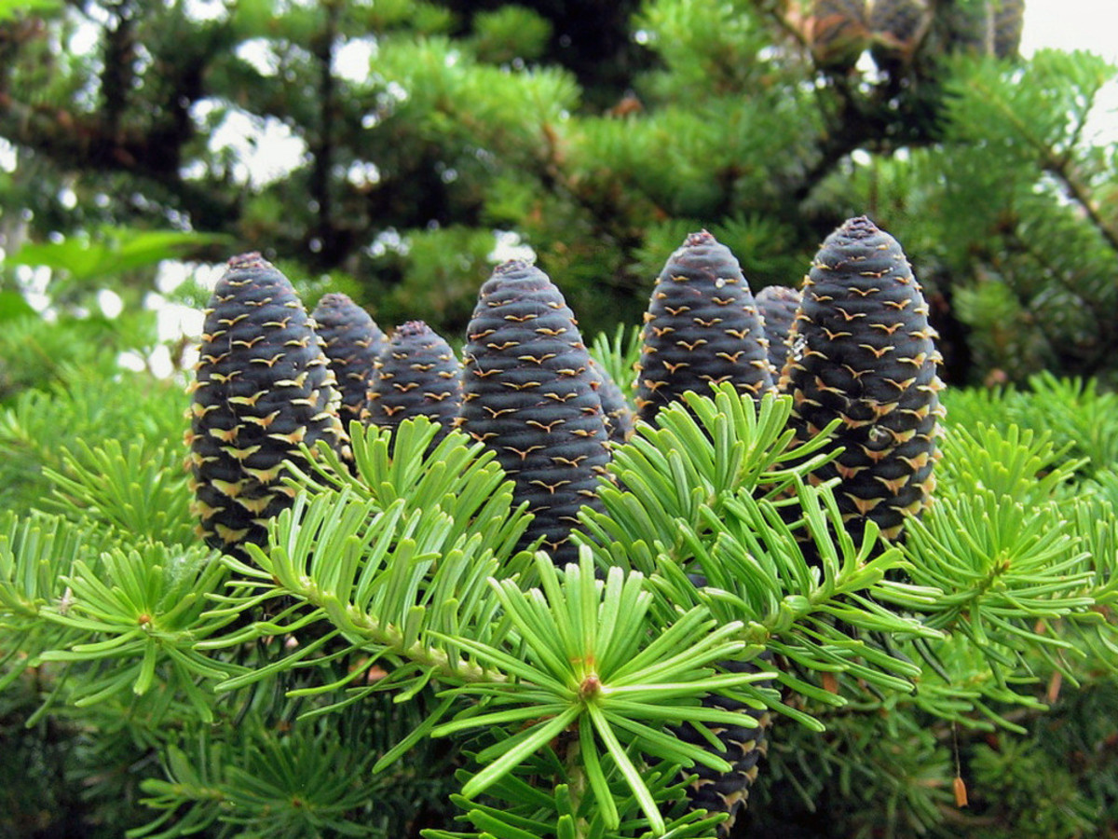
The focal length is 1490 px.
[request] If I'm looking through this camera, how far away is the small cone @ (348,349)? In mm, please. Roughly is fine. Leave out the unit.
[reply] 329
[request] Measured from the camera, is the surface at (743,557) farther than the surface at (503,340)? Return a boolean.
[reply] False
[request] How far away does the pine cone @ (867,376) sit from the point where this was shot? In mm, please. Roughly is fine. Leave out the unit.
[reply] 269
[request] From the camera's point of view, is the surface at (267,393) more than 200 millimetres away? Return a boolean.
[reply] True
